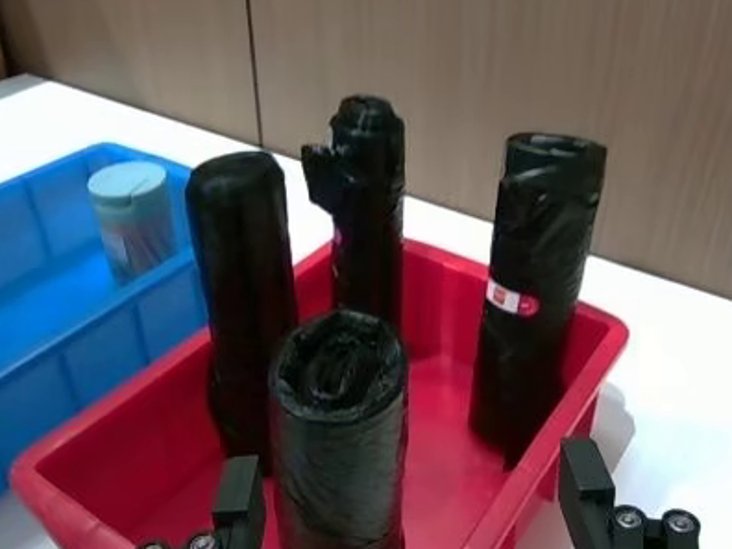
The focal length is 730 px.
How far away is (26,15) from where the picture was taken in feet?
2.70

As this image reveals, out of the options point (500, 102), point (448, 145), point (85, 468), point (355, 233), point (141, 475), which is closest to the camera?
point (85, 468)

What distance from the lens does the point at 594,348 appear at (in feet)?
1.23

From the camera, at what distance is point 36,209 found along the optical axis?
1.676ft

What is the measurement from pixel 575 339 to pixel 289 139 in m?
0.38

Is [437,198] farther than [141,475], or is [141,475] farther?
[437,198]

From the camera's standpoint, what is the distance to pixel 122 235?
0.47 m

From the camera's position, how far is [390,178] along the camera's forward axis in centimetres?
37.0

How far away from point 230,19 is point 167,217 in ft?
0.84

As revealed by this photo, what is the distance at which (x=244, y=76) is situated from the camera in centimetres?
67.2

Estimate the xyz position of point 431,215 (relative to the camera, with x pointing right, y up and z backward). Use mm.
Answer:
(55, 50, -604)

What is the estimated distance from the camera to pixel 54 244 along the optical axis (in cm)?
53.0

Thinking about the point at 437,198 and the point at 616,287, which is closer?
the point at 616,287

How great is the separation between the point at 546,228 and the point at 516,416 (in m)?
0.10

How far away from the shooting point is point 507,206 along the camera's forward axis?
0.32 meters

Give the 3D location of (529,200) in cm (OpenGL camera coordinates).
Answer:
(7.1, 3.2, -31.4)

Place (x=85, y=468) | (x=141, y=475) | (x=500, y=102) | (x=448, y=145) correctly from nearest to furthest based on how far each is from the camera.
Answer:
(x=85, y=468) < (x=141, y=475) < (x=500, y=102) < (x=448, y=145)

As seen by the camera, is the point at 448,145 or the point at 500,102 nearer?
the point at 500,102

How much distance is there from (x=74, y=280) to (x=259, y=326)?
0.25 m

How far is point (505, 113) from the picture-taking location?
534 millimetres

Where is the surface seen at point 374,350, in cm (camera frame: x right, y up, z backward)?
(0.3, -2.2, -21.3)

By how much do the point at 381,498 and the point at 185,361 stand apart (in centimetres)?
16.6

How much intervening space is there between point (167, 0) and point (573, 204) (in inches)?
20.34
